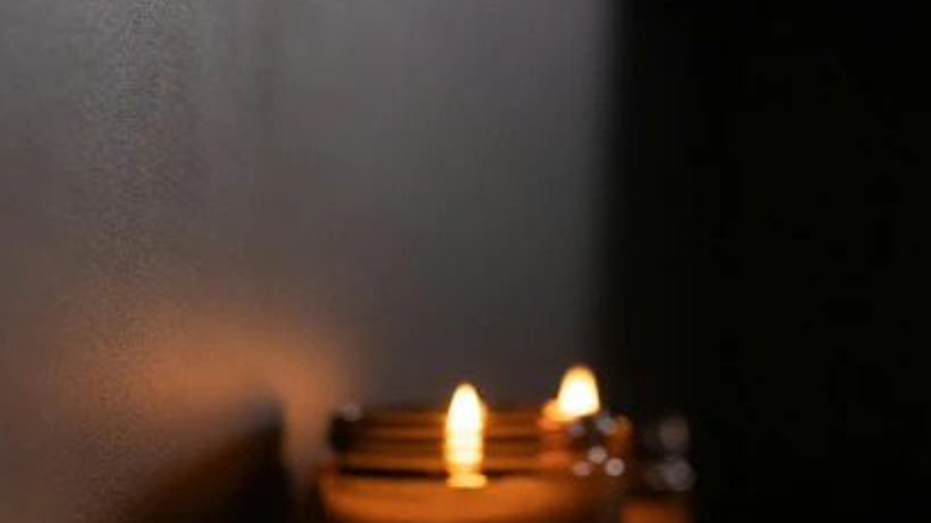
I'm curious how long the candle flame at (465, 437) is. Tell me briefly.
26 millimetres or so.
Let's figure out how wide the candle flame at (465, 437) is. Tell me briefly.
About 9 millimetres across.
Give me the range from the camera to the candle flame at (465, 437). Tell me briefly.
Maybe 888 millimetres.
